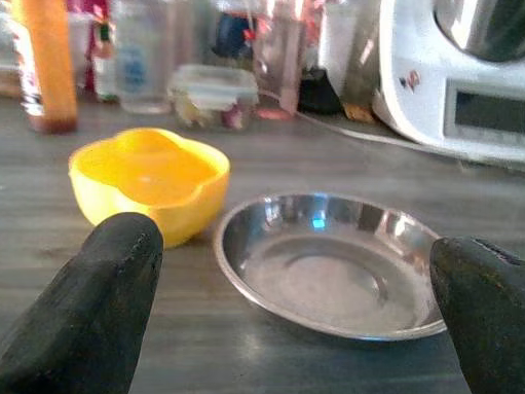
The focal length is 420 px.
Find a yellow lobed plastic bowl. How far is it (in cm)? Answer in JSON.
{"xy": [149, 180], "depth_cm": 32.4}
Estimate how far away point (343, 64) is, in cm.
71.4
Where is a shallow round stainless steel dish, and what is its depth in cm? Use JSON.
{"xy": [333, 266], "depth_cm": 28.5}
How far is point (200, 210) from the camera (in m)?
0.26
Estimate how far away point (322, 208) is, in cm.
31.5
